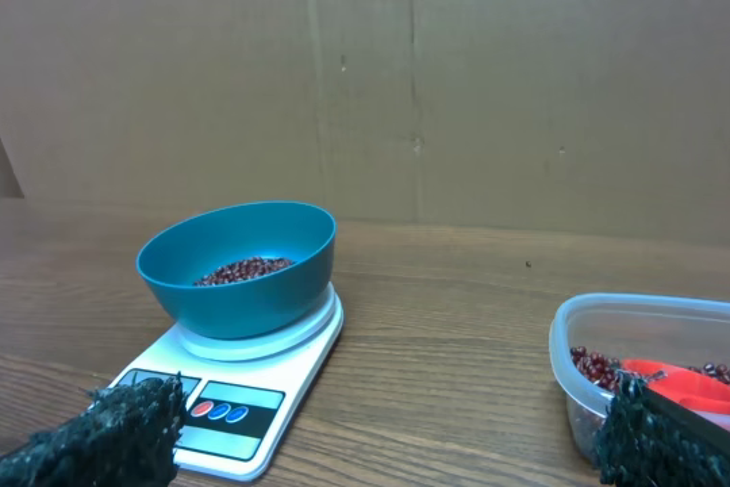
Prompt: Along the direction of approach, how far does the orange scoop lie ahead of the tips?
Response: About 12.6cm.

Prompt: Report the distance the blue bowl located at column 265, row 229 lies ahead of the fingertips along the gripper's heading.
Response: About 35.0cm.

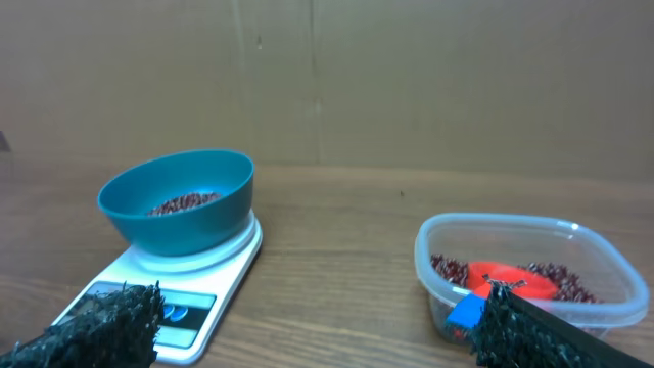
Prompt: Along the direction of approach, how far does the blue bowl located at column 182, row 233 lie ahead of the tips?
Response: About 19.8cm.

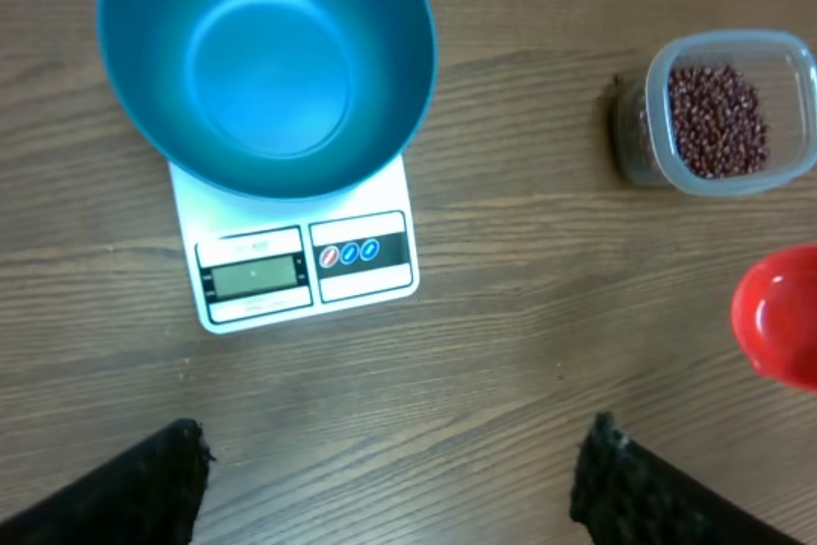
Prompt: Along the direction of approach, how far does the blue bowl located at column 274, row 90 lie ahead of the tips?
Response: About 25.4cm.

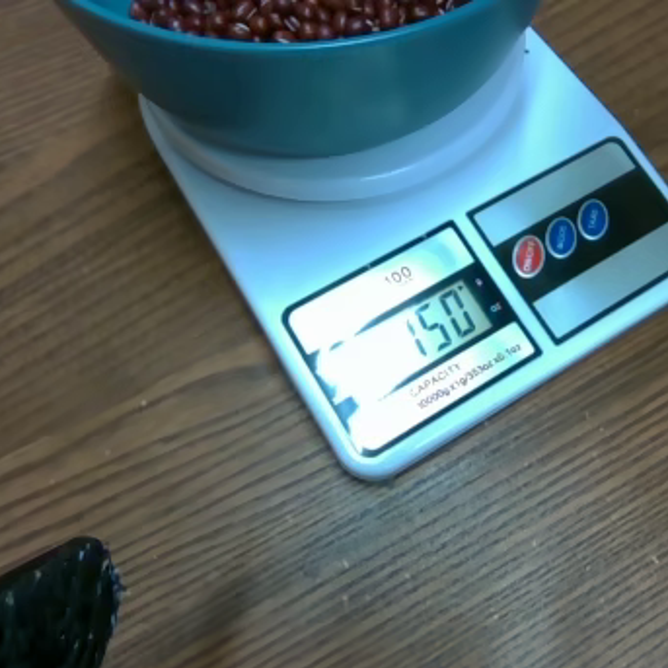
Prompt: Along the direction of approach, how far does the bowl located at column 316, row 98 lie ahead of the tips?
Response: About 10.0cm.

